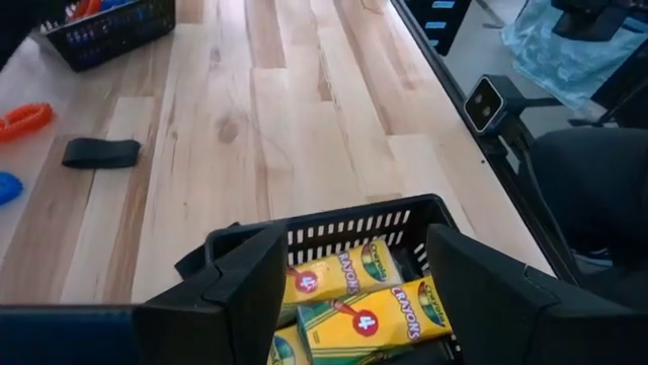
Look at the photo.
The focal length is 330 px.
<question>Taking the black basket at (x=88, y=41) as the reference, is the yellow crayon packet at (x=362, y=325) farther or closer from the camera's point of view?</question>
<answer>closer</answer>
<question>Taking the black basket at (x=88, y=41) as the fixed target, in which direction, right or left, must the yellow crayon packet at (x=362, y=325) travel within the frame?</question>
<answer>left</answer>
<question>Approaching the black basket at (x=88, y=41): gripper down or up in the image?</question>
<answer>up</answer>
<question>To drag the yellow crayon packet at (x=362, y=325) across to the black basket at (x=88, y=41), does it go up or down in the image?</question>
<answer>up</answer>
